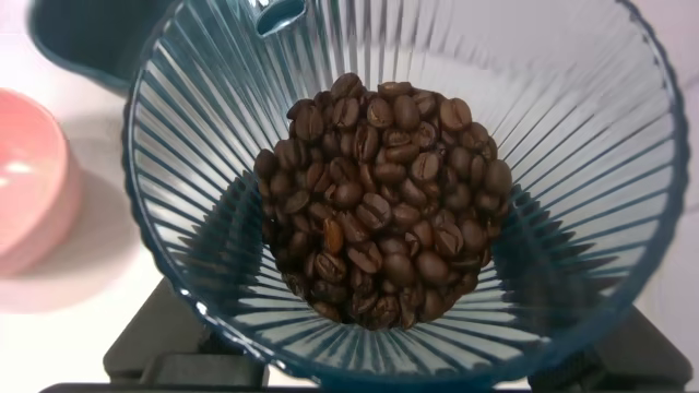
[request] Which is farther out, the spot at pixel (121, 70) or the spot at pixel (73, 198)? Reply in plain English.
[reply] Comparing how far the spot at pixel (121, 70) and the spot at pixel (73, 198) are from the camera, the farther is the spot at pixel (121, 70).
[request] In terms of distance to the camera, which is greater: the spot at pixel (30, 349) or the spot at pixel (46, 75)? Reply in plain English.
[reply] Out of the spot at pixel (30, 349) and the spot at pixel (46, 75), the one further from the camera is the spot at pixel (46, 75).
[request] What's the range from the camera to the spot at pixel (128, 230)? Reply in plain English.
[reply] From the lens, the spot at pixel (128, 230) is about 0.298 m away.
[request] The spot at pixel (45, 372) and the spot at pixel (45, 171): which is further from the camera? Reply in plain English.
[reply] In terms of distance to the camera, between the spot at pixel (45, 372) and the spot at pixel (45, 171) the larger belongs to the spot at pixel (45, 171).
